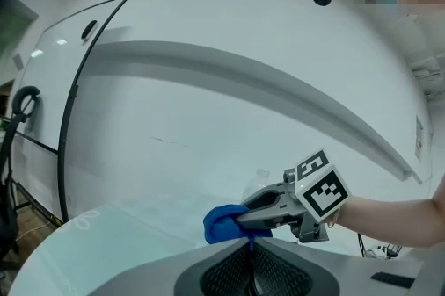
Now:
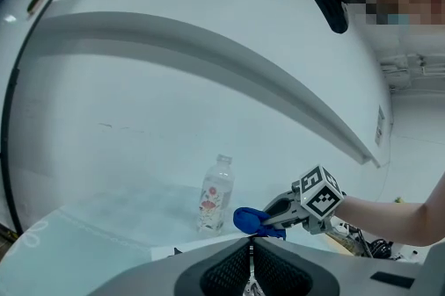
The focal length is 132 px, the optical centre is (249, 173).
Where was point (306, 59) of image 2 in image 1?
[337, 75]
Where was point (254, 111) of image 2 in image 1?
[290, 129]
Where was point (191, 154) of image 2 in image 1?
[231, 167]
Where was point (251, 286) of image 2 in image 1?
hidden
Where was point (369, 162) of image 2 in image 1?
[410, 177]
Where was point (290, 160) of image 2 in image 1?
hidden
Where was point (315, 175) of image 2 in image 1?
moved
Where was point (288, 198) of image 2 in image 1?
moved
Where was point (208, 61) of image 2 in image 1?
[246, 84]
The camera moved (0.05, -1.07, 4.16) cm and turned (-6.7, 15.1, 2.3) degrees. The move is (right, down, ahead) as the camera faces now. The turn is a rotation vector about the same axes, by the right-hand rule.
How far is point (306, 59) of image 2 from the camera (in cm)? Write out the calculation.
Match in image 1: (337, 75)
Lens distortion: too large to triangulate
Depth by eye ≈ 61.8 cm
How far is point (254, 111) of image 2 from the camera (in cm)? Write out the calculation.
Match in image 1: (290, 129)
Lens distortion: small
Without the rotation = (290, 129) rotated by (6.7, -15.1, -2.3) degrees = (253, 112)
Disparity in x = 253 − 254 = -1 px, too small to triangulate
Depth by eye ≈ 73.3 cm
